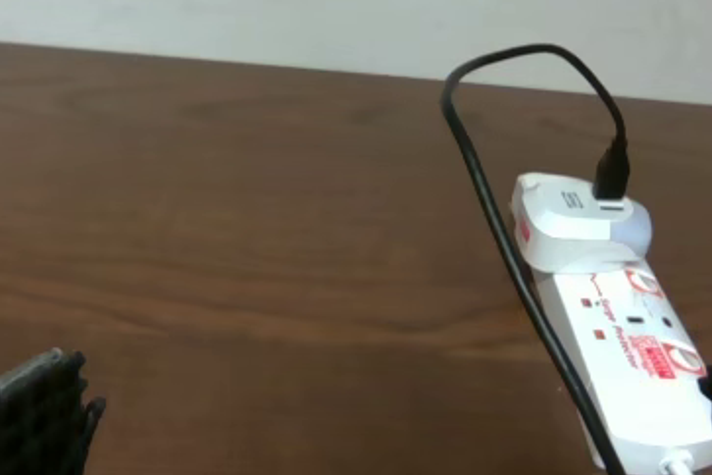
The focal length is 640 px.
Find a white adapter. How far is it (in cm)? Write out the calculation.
Pixel: (581, 236)
Edges: (563, 177), (674, 473)
Span in pixels = sqrt((674 - 563)**2 + (473 - 177)**2) = 316 px
True span ~ 16.0 cm
Depth = focal length * true span / span in pixels = 640 * 16.0 / 316 = 32.4 cm
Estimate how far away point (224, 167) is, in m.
0.449
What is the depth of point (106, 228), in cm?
37.9
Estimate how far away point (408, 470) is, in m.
0.266
